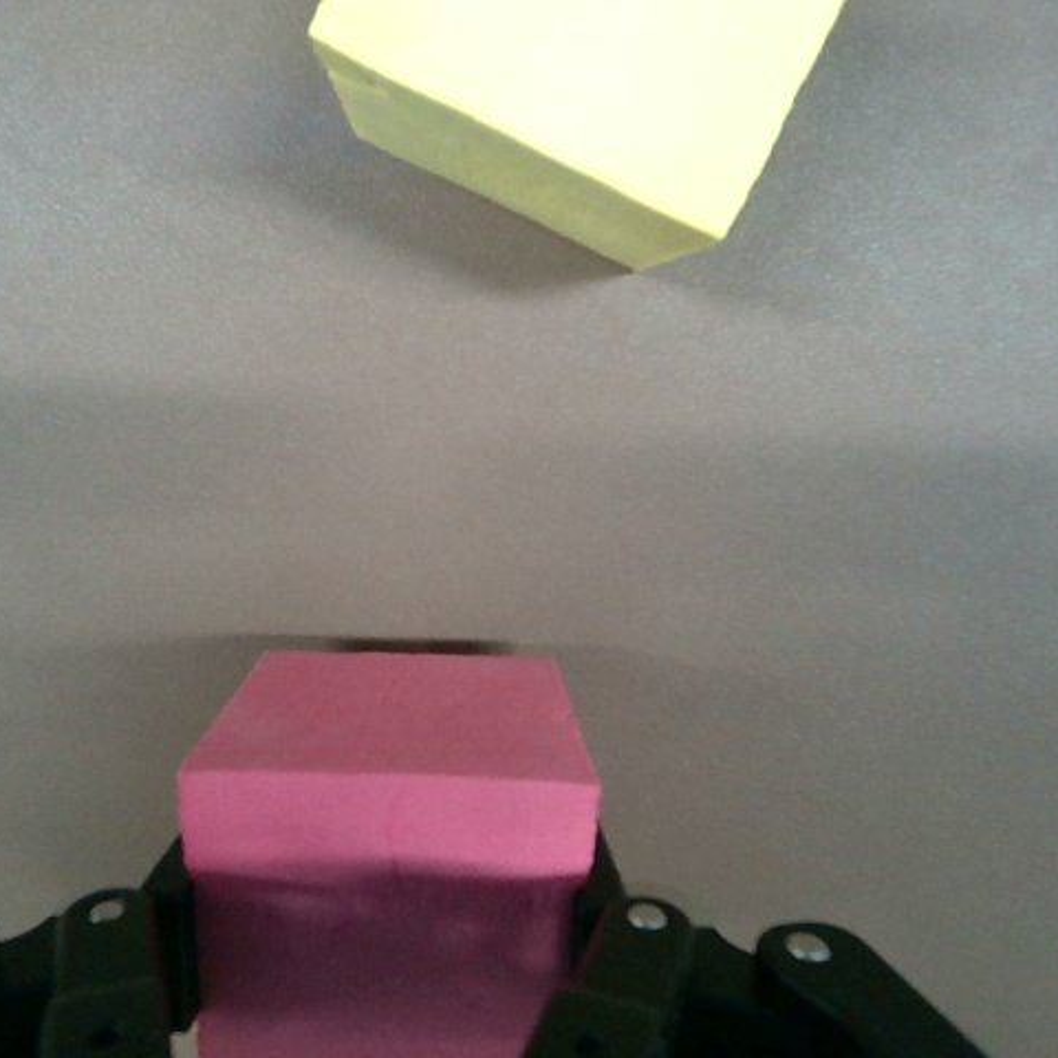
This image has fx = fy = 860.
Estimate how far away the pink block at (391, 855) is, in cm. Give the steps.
Physical size ≈ 5.9 cm
Opposite edges: (186, 855), (591, 855)
Apparent size = 591 − 186 = 405 px
Distance from the camera = focal length × physical size ÷ apparent size = 860 × 5.9 ÷ 405 = 12.5 cm
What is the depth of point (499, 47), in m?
0.11
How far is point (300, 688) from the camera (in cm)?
15.3
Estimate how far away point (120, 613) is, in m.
0.19
